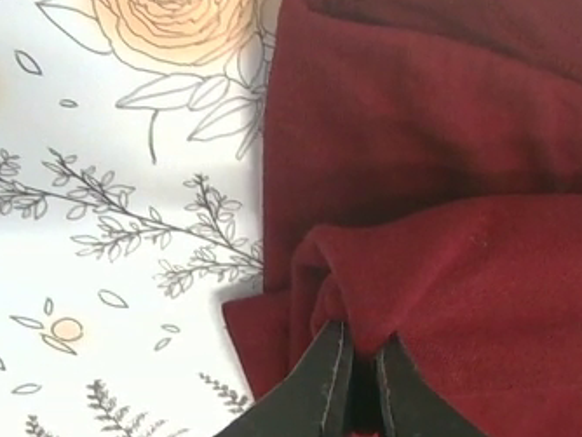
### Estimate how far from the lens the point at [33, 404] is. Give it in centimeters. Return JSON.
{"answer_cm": 18.8}

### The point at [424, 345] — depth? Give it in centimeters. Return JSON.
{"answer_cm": 15.2}

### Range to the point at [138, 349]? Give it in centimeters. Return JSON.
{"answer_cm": 18.8}

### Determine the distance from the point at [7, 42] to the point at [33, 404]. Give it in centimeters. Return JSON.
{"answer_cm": 9.6}

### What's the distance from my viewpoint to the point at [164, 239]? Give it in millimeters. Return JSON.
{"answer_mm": 175}

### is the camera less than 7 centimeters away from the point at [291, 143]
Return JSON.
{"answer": false}

